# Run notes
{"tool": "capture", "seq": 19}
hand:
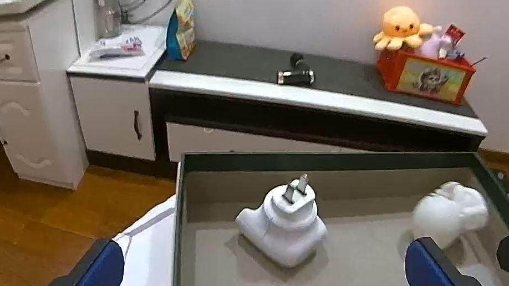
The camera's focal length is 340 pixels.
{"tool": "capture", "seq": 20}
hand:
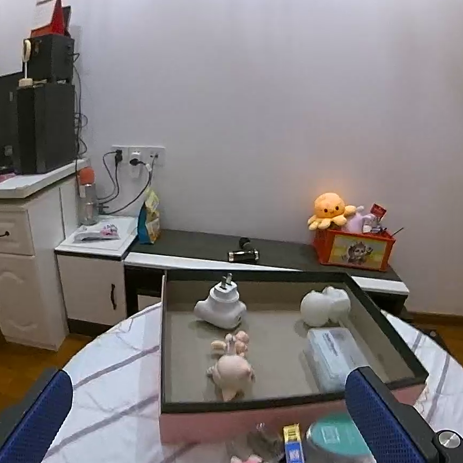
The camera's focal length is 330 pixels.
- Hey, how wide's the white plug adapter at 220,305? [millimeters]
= 57
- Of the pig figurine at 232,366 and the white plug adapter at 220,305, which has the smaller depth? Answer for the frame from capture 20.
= pig figurine
